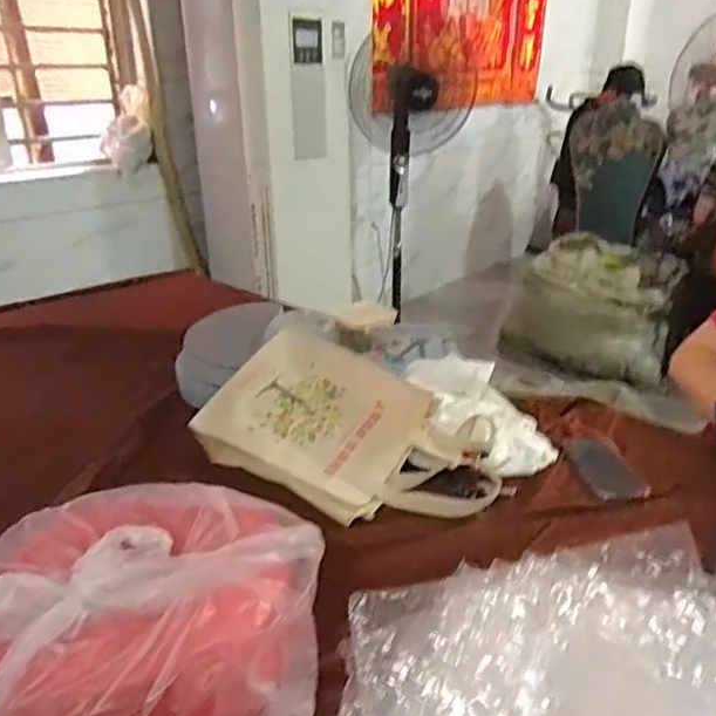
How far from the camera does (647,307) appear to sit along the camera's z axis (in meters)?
2.324

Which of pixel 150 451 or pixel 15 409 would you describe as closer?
pixel 150 451

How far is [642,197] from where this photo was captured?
97.82 inches

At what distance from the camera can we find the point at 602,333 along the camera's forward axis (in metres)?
2.348

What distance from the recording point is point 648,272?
2546mm

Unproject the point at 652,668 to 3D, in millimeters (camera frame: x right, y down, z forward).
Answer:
(244, 257, 543)

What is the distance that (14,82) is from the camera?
2.063m

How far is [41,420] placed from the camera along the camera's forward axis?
164.7 centimetres

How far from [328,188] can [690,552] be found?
6.170ft

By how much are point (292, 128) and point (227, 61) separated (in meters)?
0.338

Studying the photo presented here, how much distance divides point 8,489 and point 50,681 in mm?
1253

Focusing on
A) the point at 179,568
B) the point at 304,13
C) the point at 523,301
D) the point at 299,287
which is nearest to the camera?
the point at 179,568

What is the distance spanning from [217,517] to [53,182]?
5.960 ft

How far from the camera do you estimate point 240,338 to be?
125.1 cm

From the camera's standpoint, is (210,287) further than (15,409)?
Yes

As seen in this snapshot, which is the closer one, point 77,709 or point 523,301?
point 77,709

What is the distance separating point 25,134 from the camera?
2.041m

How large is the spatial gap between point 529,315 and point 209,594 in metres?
2.151

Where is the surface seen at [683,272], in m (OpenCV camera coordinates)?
(1.174, -0.308, 2.391)

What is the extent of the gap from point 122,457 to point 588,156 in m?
2.164

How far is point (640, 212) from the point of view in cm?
251.0

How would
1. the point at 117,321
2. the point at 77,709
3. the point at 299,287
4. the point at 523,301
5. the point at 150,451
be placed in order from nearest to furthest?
the point at 77,709 → the point at 150,451 → the point at 117,321 → the point at 299,287 → the point at 523,301

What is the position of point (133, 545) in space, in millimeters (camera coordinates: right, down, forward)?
(-213, 178, 645)
